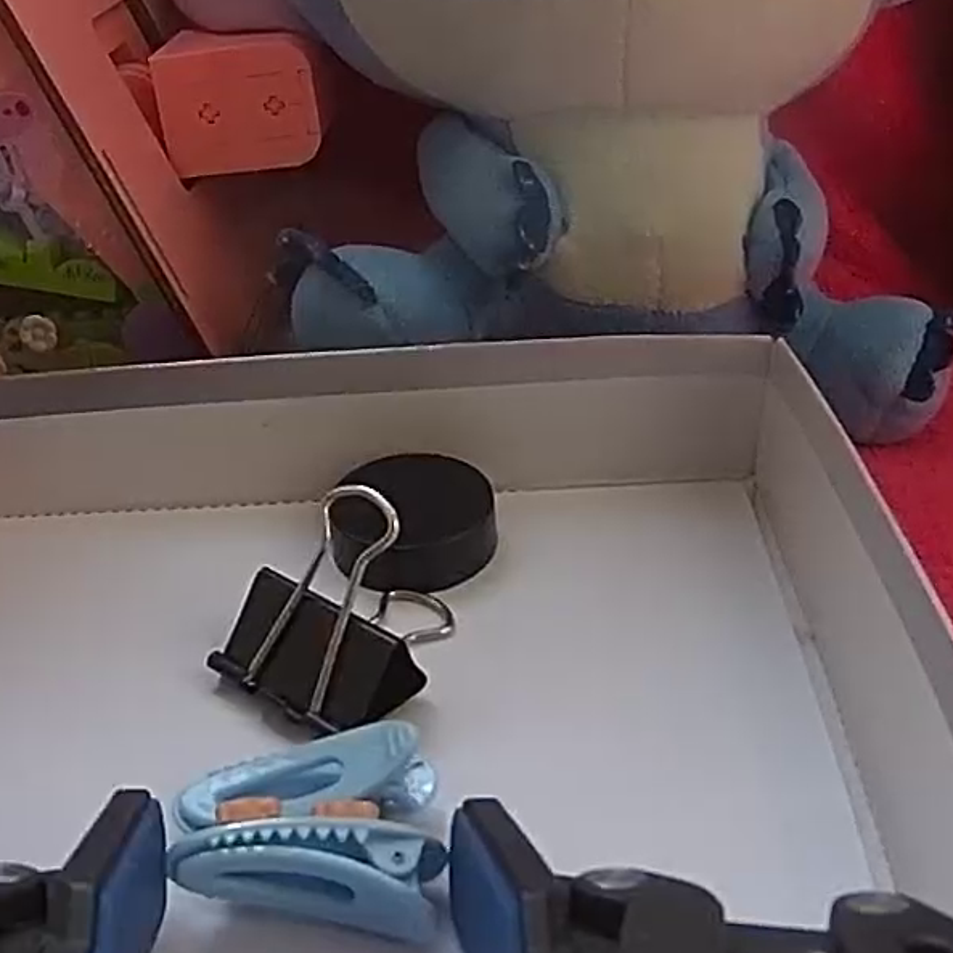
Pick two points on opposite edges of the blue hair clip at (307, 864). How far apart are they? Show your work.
Physical size ~ 1.4 cm
Opposite edges: (297, 916), (318, 818)
Size in pixels = sqrt((318 - 297)**2 + (916 - 818)**2) = 100 px
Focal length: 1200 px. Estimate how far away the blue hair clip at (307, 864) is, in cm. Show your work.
Distance = focal length * physical size / size in pixels = 1200 * 1.4 / 100 = 16.8 cm
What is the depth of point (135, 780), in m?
0.194
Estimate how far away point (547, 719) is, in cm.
19.5
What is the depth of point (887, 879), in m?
0.156
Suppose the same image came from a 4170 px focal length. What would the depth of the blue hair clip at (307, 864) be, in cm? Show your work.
Distance = focal length * physical size / size in pixels = 4170 * 1.4 / 100 = 58.4 cm
